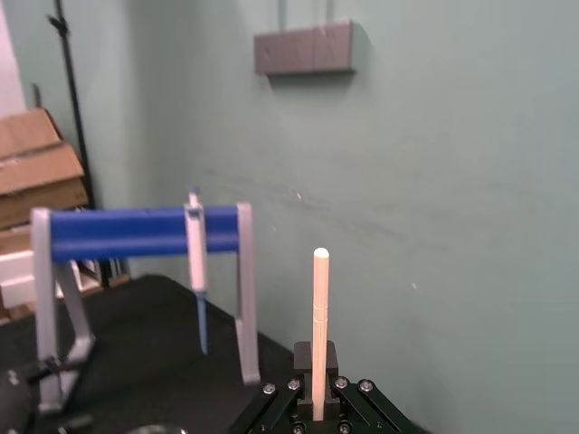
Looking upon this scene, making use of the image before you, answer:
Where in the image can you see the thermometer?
(319, 316)

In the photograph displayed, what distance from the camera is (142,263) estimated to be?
162.7cm

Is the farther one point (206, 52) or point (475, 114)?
point (206, 52)

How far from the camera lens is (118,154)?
1.511m

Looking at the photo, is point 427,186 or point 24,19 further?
point 24,19

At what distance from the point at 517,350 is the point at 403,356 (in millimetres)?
238

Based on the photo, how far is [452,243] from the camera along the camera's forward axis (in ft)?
2.225

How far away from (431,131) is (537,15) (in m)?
0.219

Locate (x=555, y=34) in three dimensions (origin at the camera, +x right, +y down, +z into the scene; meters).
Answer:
(0.382, -0.274, 0.514)

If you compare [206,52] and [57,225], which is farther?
[206,52]

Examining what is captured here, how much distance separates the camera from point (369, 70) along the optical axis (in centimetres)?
70.8

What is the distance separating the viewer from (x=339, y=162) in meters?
0.801

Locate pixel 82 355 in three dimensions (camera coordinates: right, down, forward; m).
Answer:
(-0.350, 0.222, 0.588)

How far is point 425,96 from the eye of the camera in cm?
65.0

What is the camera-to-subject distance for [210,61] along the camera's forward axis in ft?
3.293

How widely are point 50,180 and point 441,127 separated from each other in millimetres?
1633

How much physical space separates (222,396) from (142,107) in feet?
3.665

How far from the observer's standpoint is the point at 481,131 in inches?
23.77
